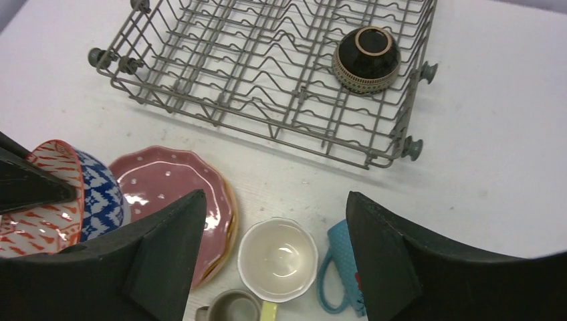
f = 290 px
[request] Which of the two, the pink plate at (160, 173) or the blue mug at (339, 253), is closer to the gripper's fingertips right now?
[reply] the blue mug
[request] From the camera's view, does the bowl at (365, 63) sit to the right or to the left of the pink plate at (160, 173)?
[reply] right
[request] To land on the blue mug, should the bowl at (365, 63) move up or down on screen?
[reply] down
